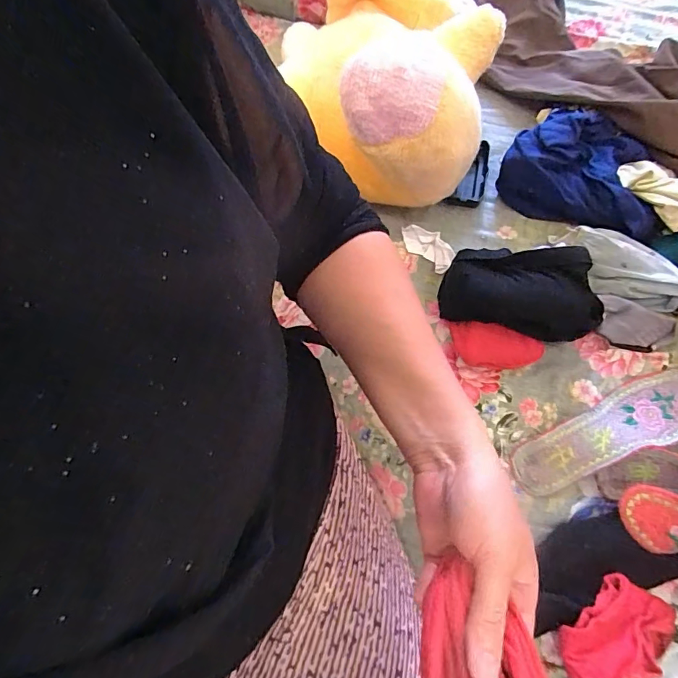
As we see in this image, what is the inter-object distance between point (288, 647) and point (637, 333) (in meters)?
0.449

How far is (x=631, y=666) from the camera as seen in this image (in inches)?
13.51

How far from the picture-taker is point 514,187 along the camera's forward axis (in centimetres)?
53.4

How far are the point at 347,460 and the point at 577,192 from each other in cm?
40.8

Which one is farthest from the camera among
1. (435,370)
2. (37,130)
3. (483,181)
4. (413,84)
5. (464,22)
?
(483,181)

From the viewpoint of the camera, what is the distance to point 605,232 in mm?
469

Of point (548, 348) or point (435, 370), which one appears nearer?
point (435, 370)

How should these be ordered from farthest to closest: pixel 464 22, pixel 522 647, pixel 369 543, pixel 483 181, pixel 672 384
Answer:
pixel 483 181
pixel 464 22
pixel 672 384
pixel 369 543
pixel 522 647

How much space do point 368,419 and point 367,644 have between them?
211mm

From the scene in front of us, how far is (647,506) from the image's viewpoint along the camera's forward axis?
1.210 feet

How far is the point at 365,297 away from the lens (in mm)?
304

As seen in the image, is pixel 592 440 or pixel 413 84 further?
pixel 592 440

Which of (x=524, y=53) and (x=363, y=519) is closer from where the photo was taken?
(x=363, y=519)

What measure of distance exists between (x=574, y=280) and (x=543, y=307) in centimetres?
4.3

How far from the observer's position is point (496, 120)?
61.9 cm

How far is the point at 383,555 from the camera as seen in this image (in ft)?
1.304

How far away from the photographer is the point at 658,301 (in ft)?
1.482

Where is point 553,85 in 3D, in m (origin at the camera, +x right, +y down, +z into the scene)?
(0.306, -0.360, 0.569)

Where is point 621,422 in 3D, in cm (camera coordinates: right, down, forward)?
(29.9, 8.7, 43.1)

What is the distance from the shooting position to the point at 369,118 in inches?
14.67

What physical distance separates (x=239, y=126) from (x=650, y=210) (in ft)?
1.661

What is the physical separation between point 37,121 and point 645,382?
541mm

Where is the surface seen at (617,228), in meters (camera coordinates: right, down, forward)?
(0.330, -0.131, 0.472)
